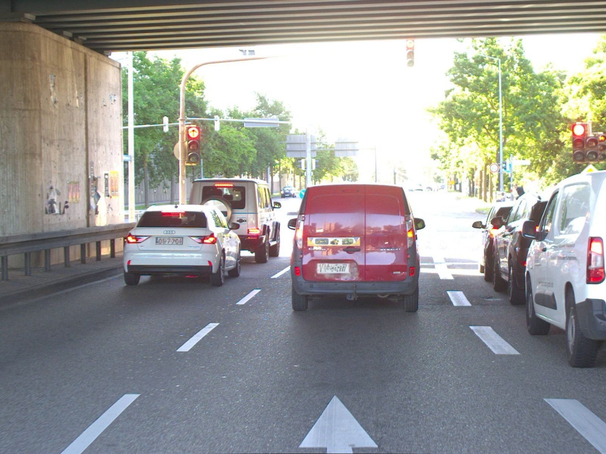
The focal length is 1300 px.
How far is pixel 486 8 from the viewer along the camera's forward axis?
25.6m

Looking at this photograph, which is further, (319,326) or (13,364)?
(319,326)

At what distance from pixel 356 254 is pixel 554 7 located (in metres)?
10.2

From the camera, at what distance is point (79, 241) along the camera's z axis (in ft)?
79.7

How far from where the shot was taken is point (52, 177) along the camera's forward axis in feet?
83.3

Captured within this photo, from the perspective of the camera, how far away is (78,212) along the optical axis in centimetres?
2736

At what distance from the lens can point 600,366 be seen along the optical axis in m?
11.7

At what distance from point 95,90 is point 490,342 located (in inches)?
654

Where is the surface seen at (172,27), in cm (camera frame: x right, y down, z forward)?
(-283, -430, 2809)

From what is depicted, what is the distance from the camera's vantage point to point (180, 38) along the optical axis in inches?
1186

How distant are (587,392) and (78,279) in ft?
43.1

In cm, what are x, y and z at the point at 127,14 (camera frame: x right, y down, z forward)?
(-354, -427, 2627)

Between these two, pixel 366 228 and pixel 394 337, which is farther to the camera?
pixel 366 228

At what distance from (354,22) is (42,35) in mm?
6778

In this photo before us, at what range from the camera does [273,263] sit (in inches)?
1184

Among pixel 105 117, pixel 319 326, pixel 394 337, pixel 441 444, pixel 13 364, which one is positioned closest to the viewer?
pixel 441 444

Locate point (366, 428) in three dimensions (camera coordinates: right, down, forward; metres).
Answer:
(0.43, 1.37, 8.92)

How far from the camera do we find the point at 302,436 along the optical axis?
28.4ft

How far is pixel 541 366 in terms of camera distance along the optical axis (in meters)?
12.4

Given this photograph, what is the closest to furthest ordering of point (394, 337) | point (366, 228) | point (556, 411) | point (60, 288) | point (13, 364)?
1. point (556, 411)
2. point (13, 364)
3. point (394, 337)
4. point (366, 228)
5. point (60, 288)

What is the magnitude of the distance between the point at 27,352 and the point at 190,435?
502 centimetres

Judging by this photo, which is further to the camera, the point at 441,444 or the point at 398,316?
the point at 398,316

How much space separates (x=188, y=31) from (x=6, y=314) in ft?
43.2
